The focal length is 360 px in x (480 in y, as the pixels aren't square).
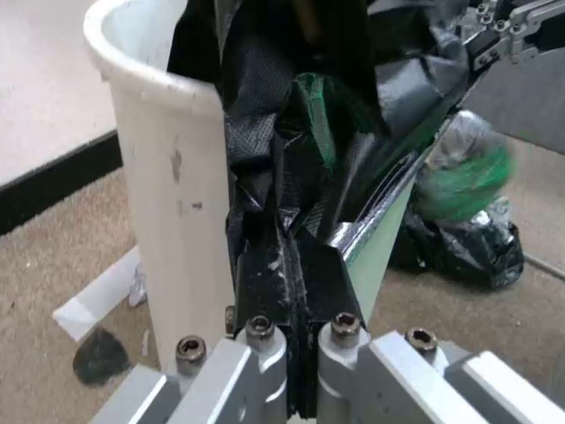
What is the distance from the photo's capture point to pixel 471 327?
1.550 ft

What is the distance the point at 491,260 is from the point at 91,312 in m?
0.51

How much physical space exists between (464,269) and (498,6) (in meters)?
0.27

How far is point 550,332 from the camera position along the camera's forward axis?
1.600ft

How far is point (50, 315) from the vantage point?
410 mm

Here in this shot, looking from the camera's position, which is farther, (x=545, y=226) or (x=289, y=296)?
(x=545, y=226)

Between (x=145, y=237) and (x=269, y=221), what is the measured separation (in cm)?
12.3

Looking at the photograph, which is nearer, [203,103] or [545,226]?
[203,103]

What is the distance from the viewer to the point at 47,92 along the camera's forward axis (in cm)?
48.7

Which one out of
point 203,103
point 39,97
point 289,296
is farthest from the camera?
point 39,97

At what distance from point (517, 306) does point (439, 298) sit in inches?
4.24

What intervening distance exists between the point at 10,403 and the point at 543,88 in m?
1.05

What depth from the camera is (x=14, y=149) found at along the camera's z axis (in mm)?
470

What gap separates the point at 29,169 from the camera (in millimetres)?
495

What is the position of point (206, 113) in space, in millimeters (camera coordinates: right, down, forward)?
(-36, -35, 171)

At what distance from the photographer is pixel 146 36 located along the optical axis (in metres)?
0.30

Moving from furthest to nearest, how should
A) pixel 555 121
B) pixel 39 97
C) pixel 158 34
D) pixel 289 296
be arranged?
pixel 555 121 → pixel 39 97 → pixel 158 34 → pixel 289 296

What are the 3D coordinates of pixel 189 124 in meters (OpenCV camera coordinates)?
(-0.046, -0.032, 0.177)

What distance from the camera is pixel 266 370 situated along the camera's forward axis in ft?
0.32

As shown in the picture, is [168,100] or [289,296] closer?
[289,296]

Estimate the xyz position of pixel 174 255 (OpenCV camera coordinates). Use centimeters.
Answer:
(-6.8, 2.1, 22.6)

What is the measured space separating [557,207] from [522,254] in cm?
22.7

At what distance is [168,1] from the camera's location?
309 mm
